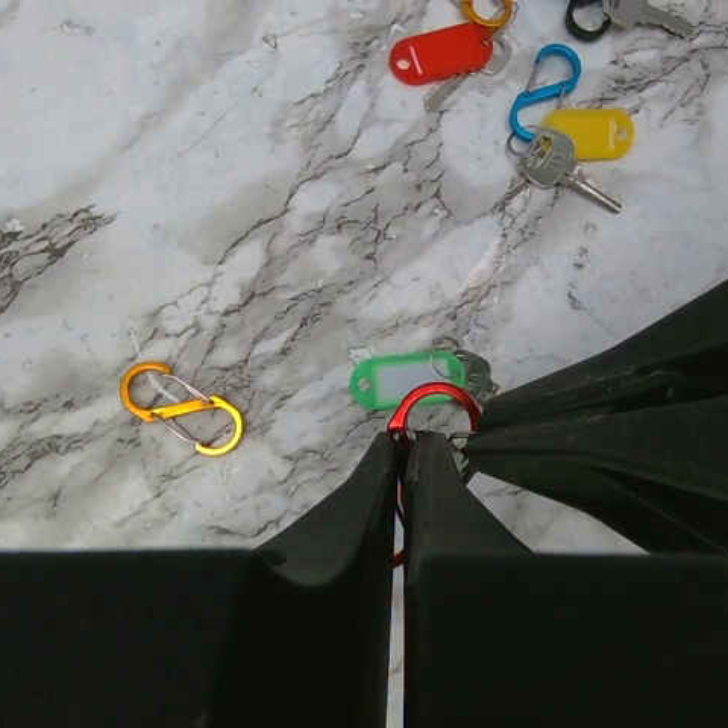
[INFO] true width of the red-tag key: 0.022 metres.
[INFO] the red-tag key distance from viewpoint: 0.269 metres.
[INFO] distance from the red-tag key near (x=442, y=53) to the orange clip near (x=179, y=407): 0.193 metres.
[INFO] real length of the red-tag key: 0.049 metres.
